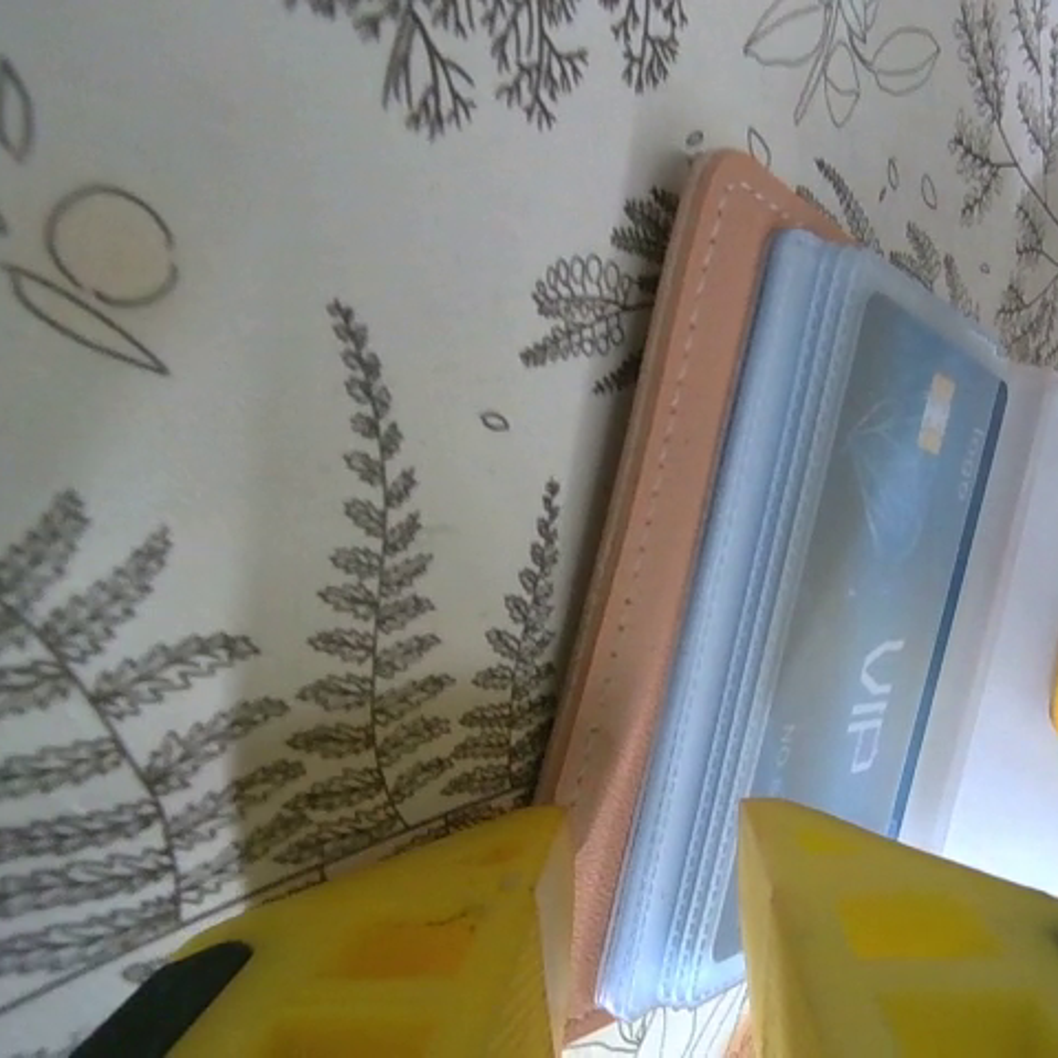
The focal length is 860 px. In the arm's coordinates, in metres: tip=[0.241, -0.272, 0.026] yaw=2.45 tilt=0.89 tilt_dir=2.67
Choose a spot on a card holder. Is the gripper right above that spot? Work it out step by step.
Card holder: at (638, 530)
Where the gripper would land: (608, 820)
Offset right in the picture ≈ 0.003 m
Offset up in the picture ≈ 0.034 m
Picture right, in the arm's axes = (cos(yaw), sin(yaw)) = (cos(2.45), sin(2.45)) = (-0.770, 0.638)
Picture up, in the arm's axes = (-sin(yaw), cos(yaw)) = (-0.638, -0.770)
Move = offset right * picture right + offset up * picture up = 0.003 * (-0.770, 0.638) + 0.034 * (-0.638, -0.770) = (-0.024, -0.024) m
Target = tip + move = (0.241, -0.272) + (-0.024, -0.024) = (0.217, -0.296) m
Distance to move = sqrt((-0.024)^2 + (-0.024)^2) = 0.034 m
Lined up (within 0.02 m)? 0.034 >= 0.02, so no
